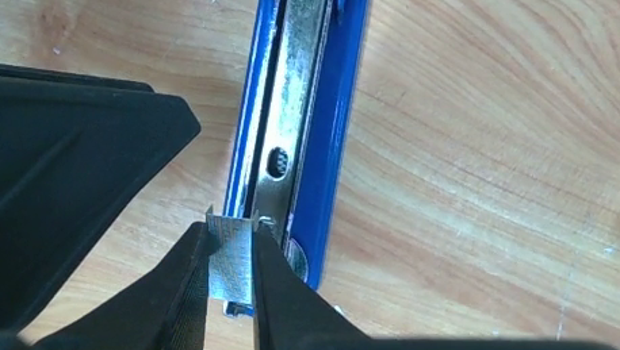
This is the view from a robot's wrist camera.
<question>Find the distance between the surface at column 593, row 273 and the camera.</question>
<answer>197 mm</answer>
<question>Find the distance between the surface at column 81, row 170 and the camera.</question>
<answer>138 mm</answer>
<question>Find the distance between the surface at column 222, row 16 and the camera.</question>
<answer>189 mm</answer>
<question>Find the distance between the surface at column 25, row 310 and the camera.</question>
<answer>127 mm</answer>
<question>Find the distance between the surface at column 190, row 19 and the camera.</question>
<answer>190 mm</answer>
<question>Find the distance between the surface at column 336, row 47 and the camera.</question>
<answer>176 mm</answer>
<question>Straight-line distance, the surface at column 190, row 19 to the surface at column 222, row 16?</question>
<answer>11 mm</answer>
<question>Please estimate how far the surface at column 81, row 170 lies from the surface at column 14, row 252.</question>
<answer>24 mm</answer>
